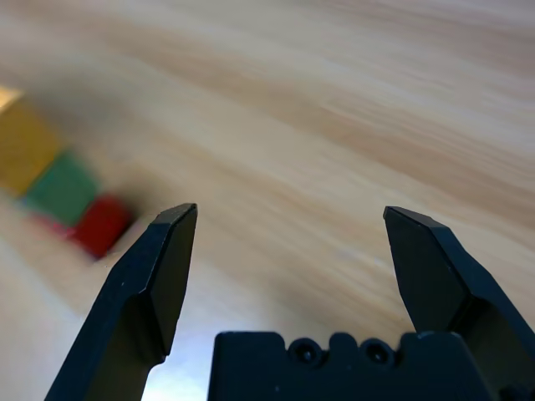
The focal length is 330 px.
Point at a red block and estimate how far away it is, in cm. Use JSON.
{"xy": [106, 219], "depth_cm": 23.3}
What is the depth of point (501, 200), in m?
0.219
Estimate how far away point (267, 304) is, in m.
0.206
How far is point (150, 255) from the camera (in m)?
0.089
